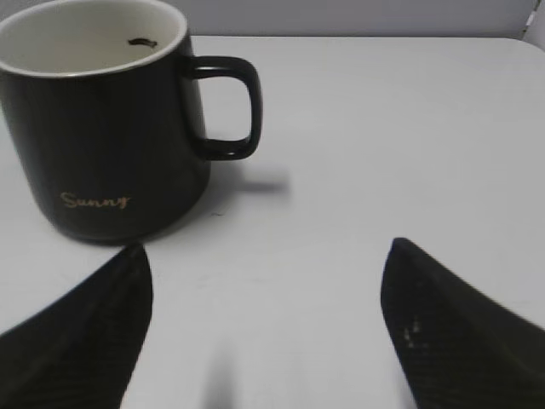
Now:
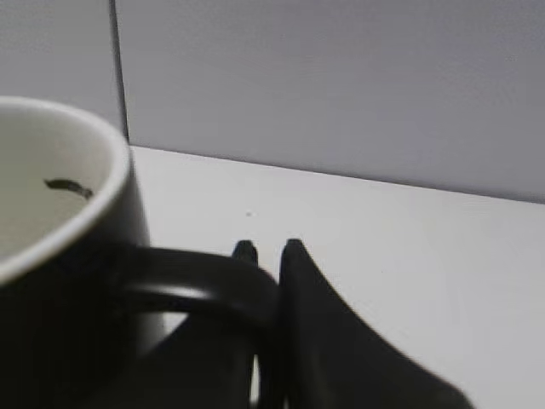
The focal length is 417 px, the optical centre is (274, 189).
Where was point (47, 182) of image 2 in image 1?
[128, 41]
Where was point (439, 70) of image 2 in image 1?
out of view
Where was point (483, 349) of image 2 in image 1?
[351, 112]
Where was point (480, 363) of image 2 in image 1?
[349, 117]
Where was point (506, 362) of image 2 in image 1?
[361, 115]
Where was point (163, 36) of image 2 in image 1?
out of view
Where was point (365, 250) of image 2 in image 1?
[287, 79]
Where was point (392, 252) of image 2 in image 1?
[302, 78]
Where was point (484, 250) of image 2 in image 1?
[354, 70]
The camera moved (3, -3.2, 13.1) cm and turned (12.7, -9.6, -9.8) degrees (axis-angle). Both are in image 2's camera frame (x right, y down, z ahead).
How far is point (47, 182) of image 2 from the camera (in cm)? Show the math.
Same point in image 1: (128, 41)
Lens distortion: small
Corrected for the turn = (128, 41) rotated by (-12.7, 9.6, 9.8) degrees = (225, 128)
Shift in x = 225 - 47 = 178 px
Pixels from centre = 225 - 274 = -49 px
Depth = (focal length × move right - pixels from centre × move ahead) / shift = (417 × 3 - (-49) × 13.1) / 178 = (1251 - (-641.9)) / 178 = 1892.9 / 178 = 10.6 cm
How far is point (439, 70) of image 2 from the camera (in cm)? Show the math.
Same point in image 1: out of view, so can't triangulate
Depth ≈ 22.5 cm
